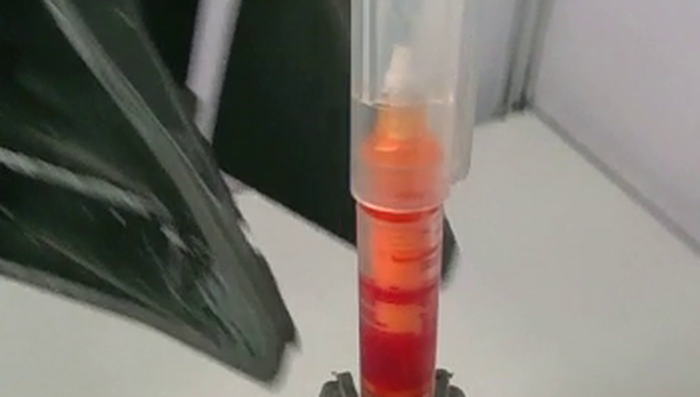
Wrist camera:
**Question:** How far away from the viewer does the point at column 288, row 158 sit?
**Answer:** approx. 232 mm

**Question:** How far away from the viewer does the point at column 633, row 164 sit?
**Answer:** approx. 952 mm

**Question:** How far away from the viewer does the point at column 697, row 124 sit?
**Answer:** approx. 855 mm

**Question:** How far away from the viewer does the point at column 633, row 52 sit?
**Answer:** approx. 912 mm

**Question:** How far away from the viewer does the point at column 12, row 142 sit?
**Answer:** approx. 174 mm

**Question:** How far away from the viewer does the point at column 581, row 182 sit?
**Answer:** approx. 950 mm

